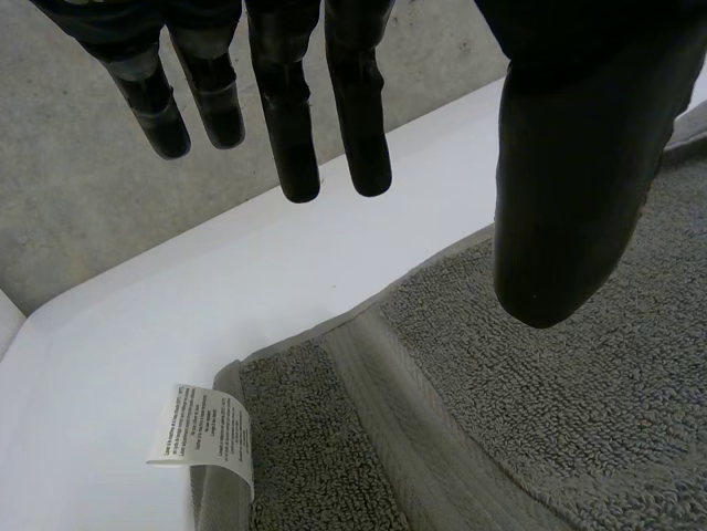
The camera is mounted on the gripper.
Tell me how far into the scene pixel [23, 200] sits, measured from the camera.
Maybe 55.0 cm.
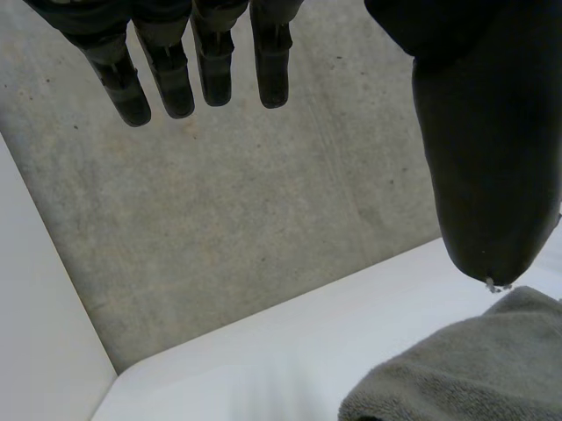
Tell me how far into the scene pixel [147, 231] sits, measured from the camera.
Maybe 67.9 cm.
